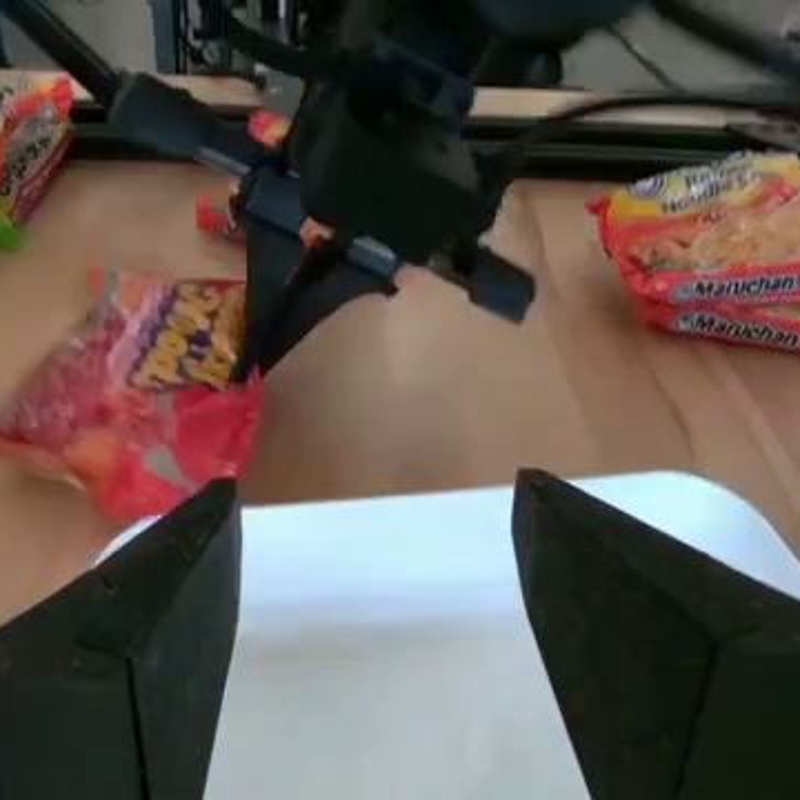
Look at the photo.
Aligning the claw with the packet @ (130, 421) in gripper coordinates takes 8.2 cm to the left and 5.9 cm down.
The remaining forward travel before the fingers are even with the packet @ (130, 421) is 18.4 cm.
